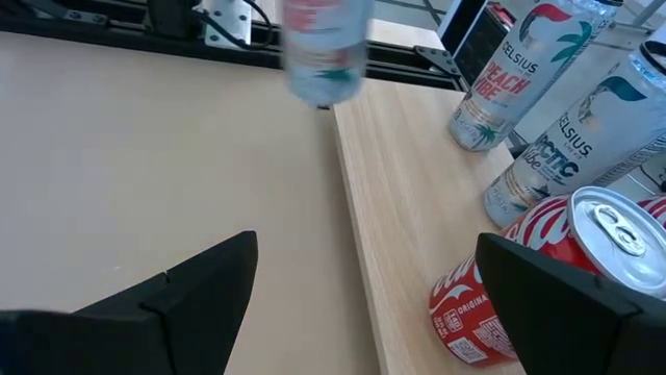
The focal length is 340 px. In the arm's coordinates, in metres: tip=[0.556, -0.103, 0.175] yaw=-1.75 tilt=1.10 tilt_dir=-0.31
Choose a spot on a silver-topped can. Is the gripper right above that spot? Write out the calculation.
Silver-topped can: at (607, 134)
Where the gripper would land: (292, 372)
Error right in the picture ≈ 0.162 m
Error up in the picture ≈ 0.107 m
Picture right, in the arm's axes = (cos(yaw), sin(yaw)) = (cos(-1.75), sin(-1.75)) = (-0.178, -0.984)
Picture up, in the arm's axes = (-sin(yaw), cos(yaw)) = (0.984, -0.178)
Move = error right × picture right + error up × picture up = 0.162 × (-0.178, -0.984) + 0.107 × (0.984, -0.178) = (0.076, -0.178) m
New position = tip + move = (0.556, -0.103) + (0.076, -0.178) = (0.632, -0.281) m
Length of the move = √(0.076² + (-0.178)²) = 0.194 m
Lined up (within 0.02 m)? 0.194 ≥ 0.02, so no
